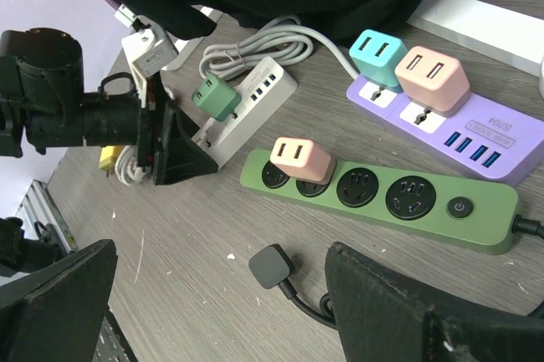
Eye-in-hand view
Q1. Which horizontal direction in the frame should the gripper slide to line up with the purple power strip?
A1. right

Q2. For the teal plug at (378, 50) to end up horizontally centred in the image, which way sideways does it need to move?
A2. left

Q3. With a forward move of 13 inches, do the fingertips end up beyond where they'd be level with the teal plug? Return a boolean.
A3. True

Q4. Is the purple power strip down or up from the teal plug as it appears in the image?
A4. down

